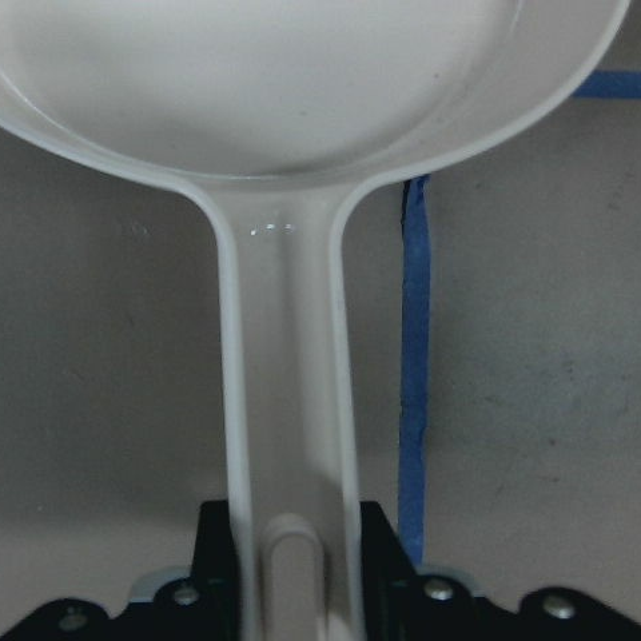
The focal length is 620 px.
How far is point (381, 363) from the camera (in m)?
0.228
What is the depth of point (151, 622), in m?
0.109
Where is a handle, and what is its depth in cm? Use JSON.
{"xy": [285, 347], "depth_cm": 15.1}
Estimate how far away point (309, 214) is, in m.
0.153
